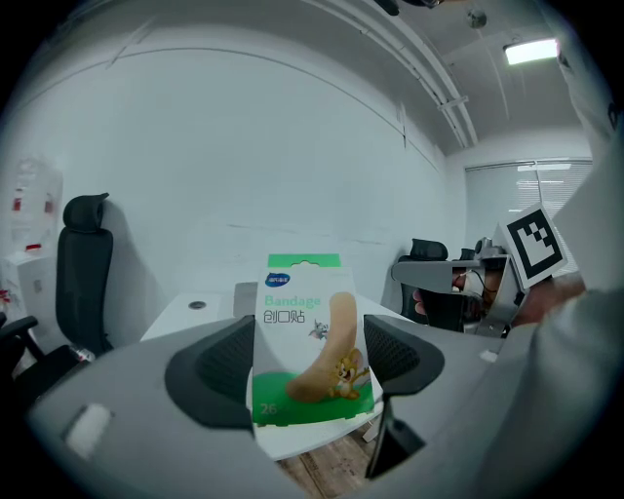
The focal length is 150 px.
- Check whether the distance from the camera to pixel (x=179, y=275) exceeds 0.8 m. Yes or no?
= No.
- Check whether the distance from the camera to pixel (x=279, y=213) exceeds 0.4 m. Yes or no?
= Yes.
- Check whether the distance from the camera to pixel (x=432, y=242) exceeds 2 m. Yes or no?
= No.
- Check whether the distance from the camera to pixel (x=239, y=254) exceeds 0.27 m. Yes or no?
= Yes.
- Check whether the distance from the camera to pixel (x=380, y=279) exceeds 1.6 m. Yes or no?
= No.
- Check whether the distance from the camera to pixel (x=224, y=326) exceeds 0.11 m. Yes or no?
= No.
